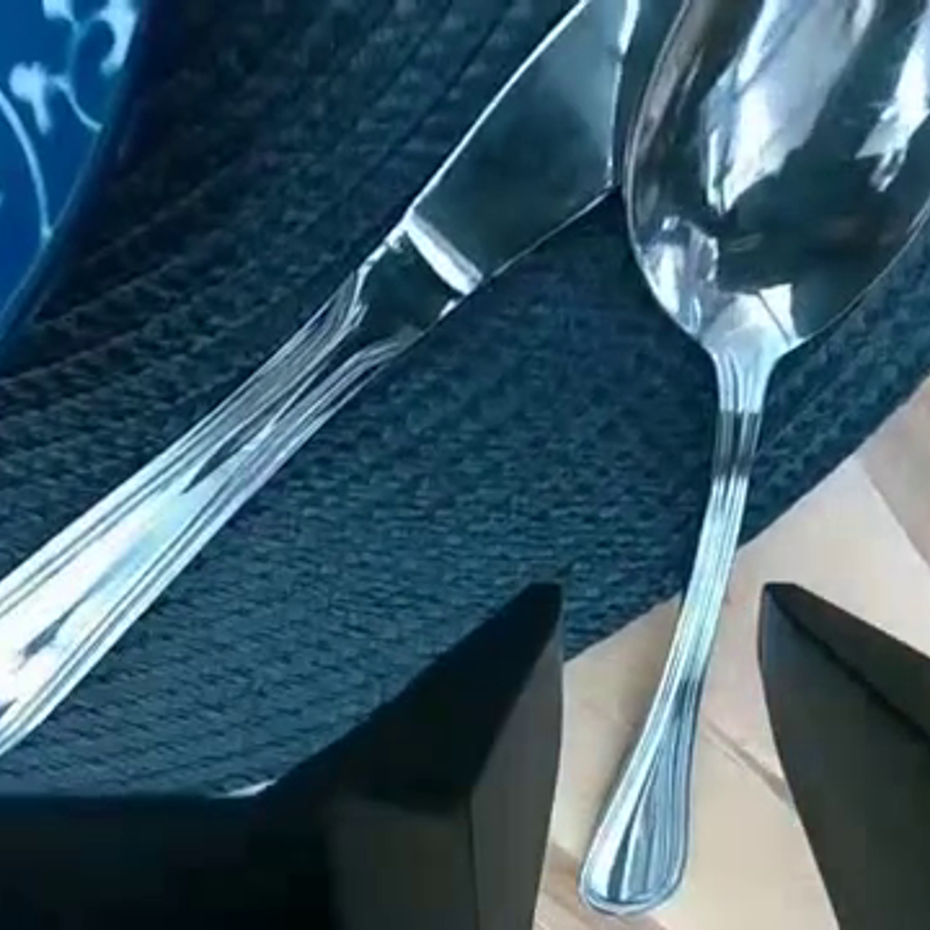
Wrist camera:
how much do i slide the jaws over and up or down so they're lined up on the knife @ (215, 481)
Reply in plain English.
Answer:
Approximately 6.0 cm to the left and 1.6 cm up.
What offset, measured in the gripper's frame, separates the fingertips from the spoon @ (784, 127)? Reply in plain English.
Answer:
1.3 cm to the right, 5.9 cm up and 0.7 cm forward to reach the spoon @ (784, 127).
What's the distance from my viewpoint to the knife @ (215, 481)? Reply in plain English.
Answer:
It's 11.0 cm away.
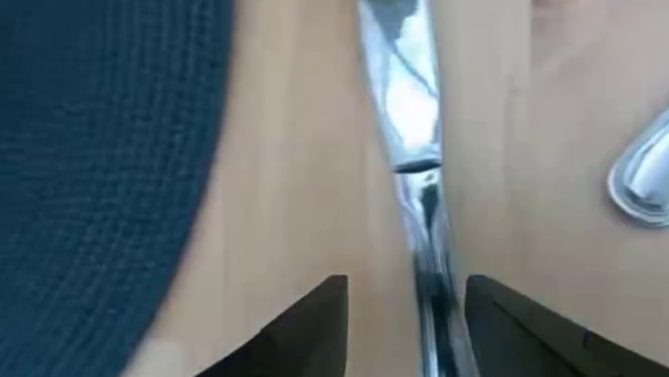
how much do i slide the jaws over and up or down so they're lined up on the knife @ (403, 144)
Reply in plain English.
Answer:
Approximately 0.0 cm to the left and 3.2 cm up.
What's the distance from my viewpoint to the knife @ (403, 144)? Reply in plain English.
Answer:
It's 11.9 cm away.
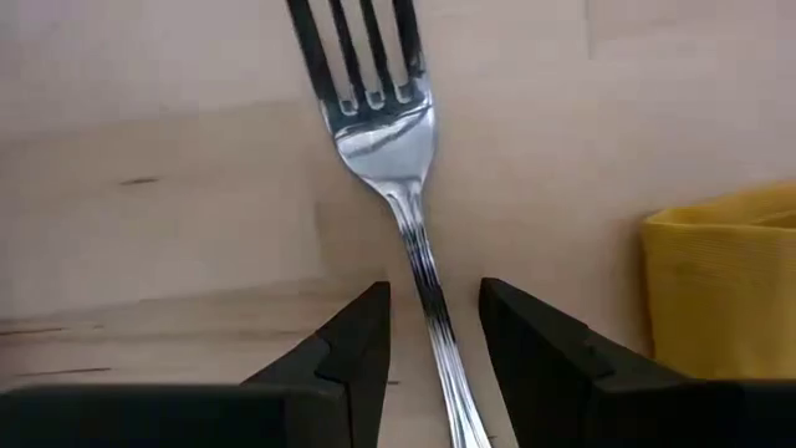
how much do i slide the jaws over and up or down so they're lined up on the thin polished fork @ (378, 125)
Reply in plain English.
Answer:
Approximately 1.6 cm to the left and 4.4 cm up.
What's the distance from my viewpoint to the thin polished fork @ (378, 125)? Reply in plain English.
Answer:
It's 10.7 cm away.
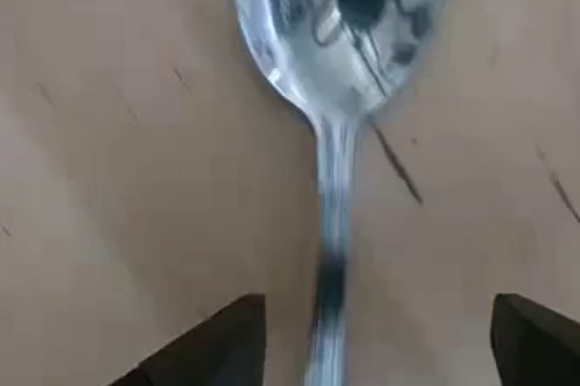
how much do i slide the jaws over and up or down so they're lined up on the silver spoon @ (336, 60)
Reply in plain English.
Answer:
Approximately 0.9 cm to the left and 4.7 cm up.
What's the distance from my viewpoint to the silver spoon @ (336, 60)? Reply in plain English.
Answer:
It's 10.2 cm away.
